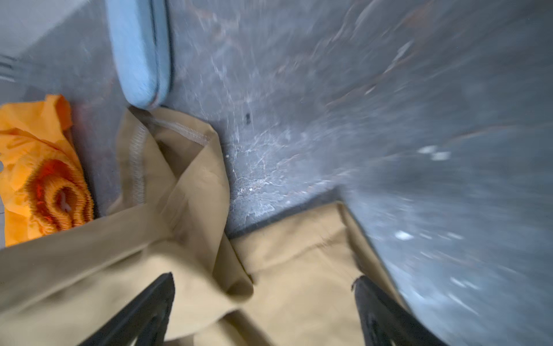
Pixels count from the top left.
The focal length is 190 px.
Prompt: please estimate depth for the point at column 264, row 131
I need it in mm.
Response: 164

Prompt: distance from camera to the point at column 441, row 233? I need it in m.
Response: 0.121

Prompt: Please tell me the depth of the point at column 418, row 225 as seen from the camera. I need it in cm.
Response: 12.6

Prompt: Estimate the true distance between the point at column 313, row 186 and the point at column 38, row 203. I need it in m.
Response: 0.357

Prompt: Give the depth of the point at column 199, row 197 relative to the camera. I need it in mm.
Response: 165

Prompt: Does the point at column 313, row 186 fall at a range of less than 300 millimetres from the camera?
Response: Yes

